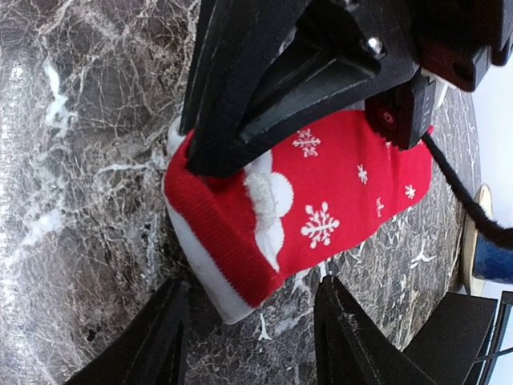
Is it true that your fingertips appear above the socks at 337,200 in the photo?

no

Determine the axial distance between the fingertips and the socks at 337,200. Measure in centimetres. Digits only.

6.8

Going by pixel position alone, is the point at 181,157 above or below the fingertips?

above

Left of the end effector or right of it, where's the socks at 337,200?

right

